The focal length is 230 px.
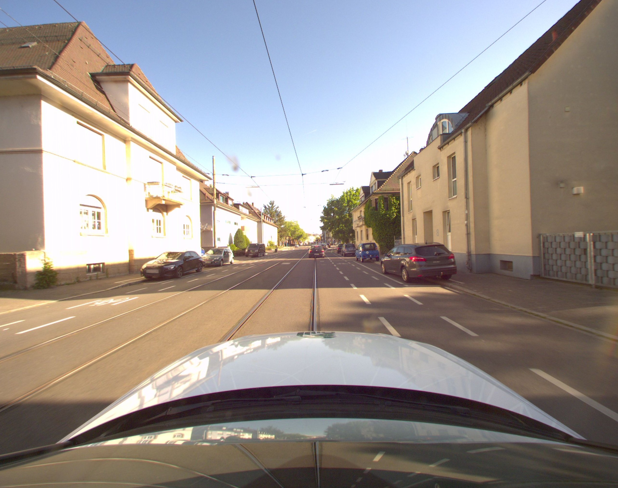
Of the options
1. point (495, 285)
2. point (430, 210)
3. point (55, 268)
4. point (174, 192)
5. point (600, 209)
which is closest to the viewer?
point (495, 285)

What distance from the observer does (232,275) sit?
39.9ft

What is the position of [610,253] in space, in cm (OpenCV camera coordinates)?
(799, 24, 607)

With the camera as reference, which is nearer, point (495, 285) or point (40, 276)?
point (495, 285)

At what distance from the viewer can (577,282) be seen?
7.14m

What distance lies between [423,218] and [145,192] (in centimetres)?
1808

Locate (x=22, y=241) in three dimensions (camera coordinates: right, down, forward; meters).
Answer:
(-12.11, -0.09, 10.11)

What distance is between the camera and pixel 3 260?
10.1 metres

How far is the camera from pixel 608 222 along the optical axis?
26.2 ft

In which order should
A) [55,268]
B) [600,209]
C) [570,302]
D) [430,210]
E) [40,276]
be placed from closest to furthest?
1. [570,302]
2. [600,209]
3. [40,276]
4. [55,268]
5. [430,210]

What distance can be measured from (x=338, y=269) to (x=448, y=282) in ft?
20.9

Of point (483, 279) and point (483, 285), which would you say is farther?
point (483, 279)

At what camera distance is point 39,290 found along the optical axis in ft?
31.3

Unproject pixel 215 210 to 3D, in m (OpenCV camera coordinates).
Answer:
(-10.71, -3.80, 26.97)

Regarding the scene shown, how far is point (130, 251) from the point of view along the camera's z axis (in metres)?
14.3

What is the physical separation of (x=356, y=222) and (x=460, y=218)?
939 inches

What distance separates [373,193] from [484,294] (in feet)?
67.6

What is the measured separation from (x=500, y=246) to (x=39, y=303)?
16910mm

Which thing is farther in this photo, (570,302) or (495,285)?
(495,285)

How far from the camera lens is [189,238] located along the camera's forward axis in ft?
69.4

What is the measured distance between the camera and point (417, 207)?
617 inches

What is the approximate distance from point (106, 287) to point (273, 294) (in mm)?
8378

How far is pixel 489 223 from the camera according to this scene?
1005 centimetres
